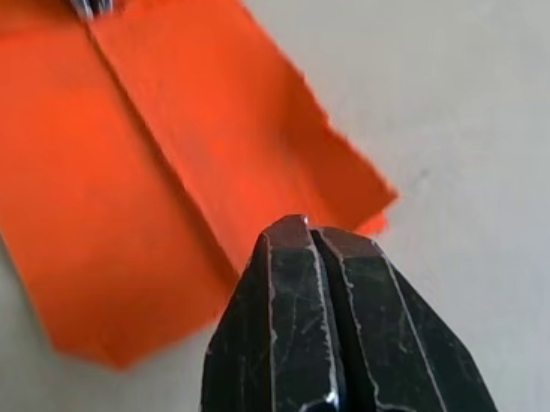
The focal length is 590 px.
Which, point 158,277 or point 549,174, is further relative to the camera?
point 549,174

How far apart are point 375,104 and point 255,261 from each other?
72 mm

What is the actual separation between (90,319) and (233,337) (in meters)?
0.05

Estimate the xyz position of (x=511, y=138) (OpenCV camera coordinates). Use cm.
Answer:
(6.0, -1.7, 14.6)

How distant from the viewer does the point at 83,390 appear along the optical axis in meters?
0.10

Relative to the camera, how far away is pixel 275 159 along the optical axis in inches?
5.13

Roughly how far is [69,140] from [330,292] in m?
0.07

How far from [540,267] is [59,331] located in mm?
104

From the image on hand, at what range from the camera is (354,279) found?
74 millimetres

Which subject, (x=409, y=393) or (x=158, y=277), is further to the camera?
(x=158, y=277)

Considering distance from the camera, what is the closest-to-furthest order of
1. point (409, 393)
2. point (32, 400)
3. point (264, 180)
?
point (409, 393) → point (32, 400) → point (264, 180)

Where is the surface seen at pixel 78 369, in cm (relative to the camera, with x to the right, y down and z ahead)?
(-3.4, 2.9, 10.4)

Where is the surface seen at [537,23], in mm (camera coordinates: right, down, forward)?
(75, -52, 164)

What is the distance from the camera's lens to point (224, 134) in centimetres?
12.9

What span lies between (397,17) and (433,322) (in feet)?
0.34

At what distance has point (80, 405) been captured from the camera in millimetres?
102

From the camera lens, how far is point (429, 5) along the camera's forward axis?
0.515 feet

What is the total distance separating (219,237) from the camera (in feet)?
0.39

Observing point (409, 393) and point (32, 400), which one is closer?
point (409, 393)

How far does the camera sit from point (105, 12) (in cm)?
13.2

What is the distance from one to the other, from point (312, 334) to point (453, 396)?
0.052 ft

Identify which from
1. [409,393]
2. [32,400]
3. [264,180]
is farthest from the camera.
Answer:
[264,180]

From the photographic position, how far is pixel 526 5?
0.545ft
